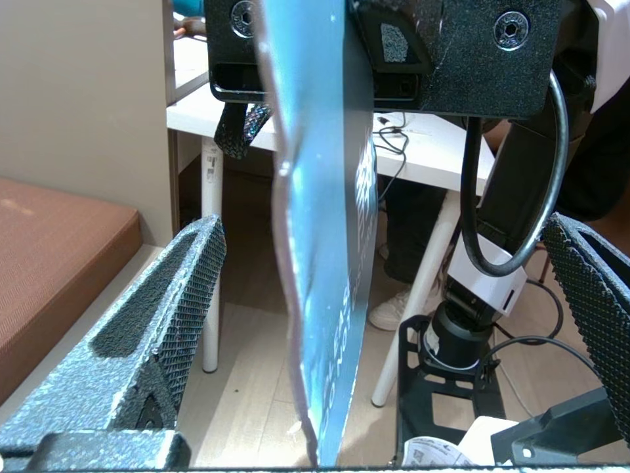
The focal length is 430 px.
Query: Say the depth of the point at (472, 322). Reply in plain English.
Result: Depth: 0.549 metres.
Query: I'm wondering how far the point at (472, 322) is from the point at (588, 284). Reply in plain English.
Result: ~0.489 metres
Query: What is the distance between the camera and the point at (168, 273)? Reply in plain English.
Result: The camera is 0.096 metres from the point at (168, 273).
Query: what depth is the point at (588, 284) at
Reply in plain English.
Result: Its depth is about 0.094 metres.
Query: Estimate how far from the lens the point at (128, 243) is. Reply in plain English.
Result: That's 0.827 metres.
